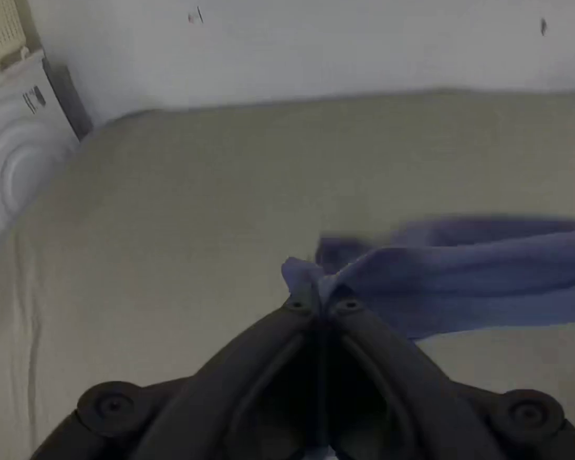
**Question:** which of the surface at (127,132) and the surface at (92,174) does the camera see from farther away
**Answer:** The surface at (127,132).

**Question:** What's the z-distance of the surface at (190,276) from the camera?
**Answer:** 39.8 centimeters.

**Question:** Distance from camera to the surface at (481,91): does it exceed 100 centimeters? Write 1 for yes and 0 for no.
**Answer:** 0

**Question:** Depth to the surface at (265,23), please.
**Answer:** 63.2 centimeters.

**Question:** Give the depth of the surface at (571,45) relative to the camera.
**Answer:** 44.9 centimeters.

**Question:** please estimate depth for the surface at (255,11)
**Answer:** 61.2 centimeters.

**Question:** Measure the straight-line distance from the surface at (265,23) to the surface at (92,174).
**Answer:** 58.5 centimeters.

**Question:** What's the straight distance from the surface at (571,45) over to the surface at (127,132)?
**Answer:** 133.5 centimeters.

